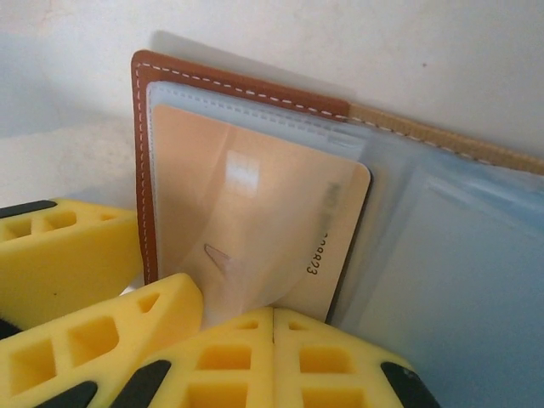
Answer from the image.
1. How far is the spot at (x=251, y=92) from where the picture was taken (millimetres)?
Around 73 mm
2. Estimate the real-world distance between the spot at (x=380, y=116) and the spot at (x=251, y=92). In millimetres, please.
Around 28 mm
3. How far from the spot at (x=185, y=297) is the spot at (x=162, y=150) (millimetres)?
Around 40 mm
